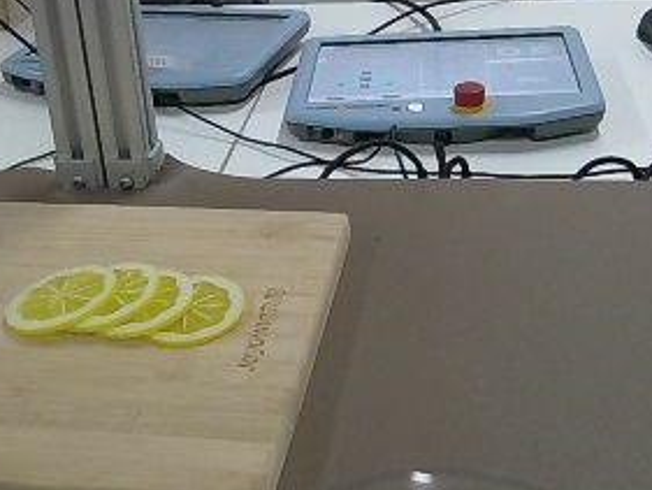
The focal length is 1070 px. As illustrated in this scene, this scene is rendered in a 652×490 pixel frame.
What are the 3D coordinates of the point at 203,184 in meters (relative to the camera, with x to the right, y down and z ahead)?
(-0.081, -0.040, 0.705)

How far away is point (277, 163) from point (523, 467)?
1.783 feet

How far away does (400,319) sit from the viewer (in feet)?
1.892

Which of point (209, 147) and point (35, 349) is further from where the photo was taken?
point (209, 147)

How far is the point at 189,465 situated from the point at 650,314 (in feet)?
0.839

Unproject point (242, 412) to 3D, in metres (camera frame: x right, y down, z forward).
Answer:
(-0.037, 0.074, 0.493)

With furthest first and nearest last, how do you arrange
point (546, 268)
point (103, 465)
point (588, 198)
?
1. point (588, 198)
2. point (546, 268)
3. point (103, 465)

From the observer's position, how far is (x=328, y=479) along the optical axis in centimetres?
47.8

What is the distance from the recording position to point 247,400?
49.9 cm

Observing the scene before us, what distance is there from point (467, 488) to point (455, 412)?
0.054m

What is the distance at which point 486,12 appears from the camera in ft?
4.179

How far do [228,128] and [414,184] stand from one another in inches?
15.18

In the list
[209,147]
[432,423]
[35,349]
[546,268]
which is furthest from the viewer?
[209,147]

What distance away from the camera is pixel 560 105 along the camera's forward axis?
0.976m

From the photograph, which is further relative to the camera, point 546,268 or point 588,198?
point 588,198

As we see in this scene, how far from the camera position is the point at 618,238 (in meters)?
0.631

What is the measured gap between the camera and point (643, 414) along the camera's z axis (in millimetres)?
501

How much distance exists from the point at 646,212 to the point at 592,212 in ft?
0.105

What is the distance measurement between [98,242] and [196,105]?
0.493 metres

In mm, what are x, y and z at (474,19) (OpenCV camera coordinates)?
(175, -265, 1244)

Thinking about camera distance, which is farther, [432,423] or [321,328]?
[321,328]

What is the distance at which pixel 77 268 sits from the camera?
594 mm

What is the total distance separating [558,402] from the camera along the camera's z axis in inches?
20.11
